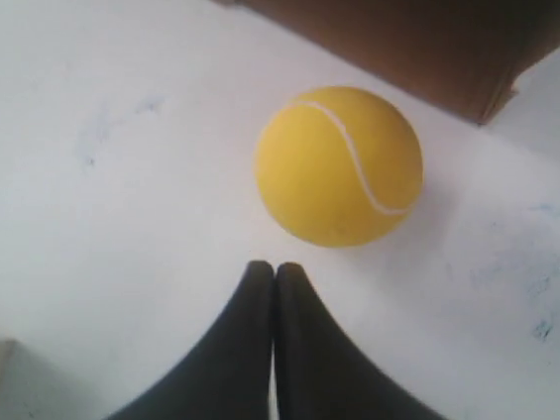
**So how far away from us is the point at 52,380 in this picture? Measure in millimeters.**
Roughly 169 mm

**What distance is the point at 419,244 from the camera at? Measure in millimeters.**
Roughly 184 mm

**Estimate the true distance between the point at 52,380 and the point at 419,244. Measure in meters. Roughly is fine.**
Roughly 0.14 m

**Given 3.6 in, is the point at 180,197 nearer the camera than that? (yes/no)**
No

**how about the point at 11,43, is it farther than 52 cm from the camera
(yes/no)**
No

